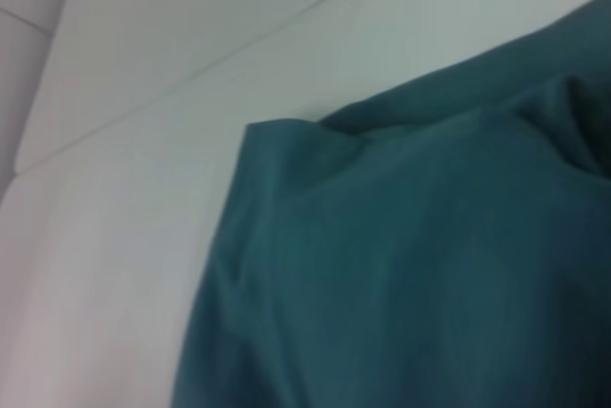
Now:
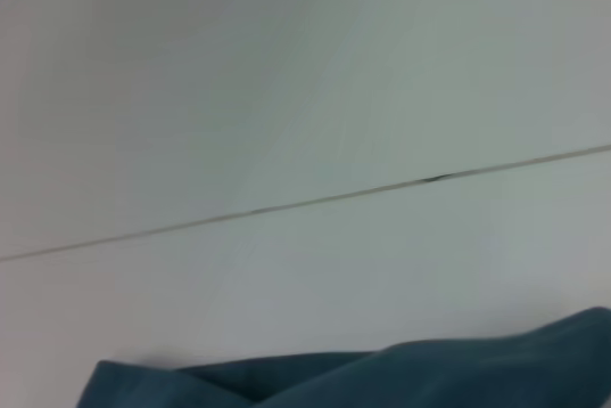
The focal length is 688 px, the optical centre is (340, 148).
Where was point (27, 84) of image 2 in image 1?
out of view
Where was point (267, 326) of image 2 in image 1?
[375, 70]
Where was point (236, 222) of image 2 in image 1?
out of view
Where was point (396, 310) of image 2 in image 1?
[481, 20]
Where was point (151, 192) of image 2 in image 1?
out of view
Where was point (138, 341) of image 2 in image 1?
[278, 115]
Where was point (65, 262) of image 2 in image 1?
[210, 77]
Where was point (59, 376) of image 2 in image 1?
[227, 159]
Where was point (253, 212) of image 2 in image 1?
out of view
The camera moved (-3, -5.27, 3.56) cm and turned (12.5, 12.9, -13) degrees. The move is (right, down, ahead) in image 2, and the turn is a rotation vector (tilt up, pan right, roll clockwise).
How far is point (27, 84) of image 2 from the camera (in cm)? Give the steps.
Match in image 1: out of view, so can't triangulate
Depth ≈ 71.1 cm
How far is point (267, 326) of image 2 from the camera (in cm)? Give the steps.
Match in image 1: (375, 70)
Lens distortion: small
Without the rotation = (375, 70) rotated by (-12.5, -12.9, 13) degrees = (219, 212)
Disparity in y = 212 - 326 = -114 px
Pixels from centre = 212 - 148 = 64 px
Depth = (focal length · move down - pixels from centre · move ahead) / disparity = (688 · (-5.27) - 64 · 3.56) / (-114) = (-3625.76 - 227.84) / (-114) = -3853.6 / (-114) = 33.8 cm
